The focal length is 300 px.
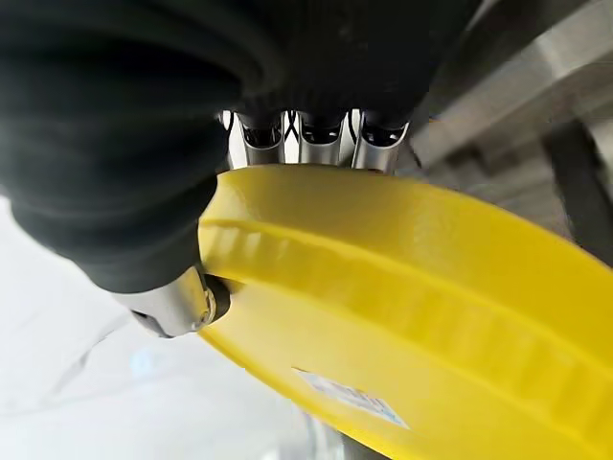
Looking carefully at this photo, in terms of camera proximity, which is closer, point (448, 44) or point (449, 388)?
point (448, 44)

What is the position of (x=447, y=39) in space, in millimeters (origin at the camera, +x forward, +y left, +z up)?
(63, -32, 43)

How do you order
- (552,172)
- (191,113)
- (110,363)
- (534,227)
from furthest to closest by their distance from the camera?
(110,363) > (552,172) > (534,227) > (191,113)

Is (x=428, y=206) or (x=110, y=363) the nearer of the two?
(x=428, y=206)

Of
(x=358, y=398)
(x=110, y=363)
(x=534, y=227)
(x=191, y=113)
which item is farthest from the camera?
(x=110, y=363)

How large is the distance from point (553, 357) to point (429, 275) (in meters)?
0.03

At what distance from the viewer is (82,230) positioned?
0.05m

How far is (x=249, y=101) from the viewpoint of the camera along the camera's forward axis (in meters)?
0.08

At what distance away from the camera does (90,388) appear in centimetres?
41.0

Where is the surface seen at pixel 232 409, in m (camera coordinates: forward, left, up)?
(0.450, 0.089, -0.244)

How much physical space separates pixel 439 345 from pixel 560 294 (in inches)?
1.13

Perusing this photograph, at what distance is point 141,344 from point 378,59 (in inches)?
18.47

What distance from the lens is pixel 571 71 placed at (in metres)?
0.10

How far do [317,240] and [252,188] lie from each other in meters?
0.03

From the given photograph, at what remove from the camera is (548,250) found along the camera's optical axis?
7.1 cm

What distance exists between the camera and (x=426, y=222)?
0.08 metres

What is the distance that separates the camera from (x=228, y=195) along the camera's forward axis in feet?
0.32

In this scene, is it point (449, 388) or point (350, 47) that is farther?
point (449, 388)

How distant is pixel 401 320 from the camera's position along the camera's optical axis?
2.69 inches

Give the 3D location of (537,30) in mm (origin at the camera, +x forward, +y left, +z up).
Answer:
(97, -80, 70)

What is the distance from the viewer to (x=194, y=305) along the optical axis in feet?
0.28

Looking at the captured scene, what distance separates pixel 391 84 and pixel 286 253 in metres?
0.05

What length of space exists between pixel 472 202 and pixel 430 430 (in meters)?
0.12
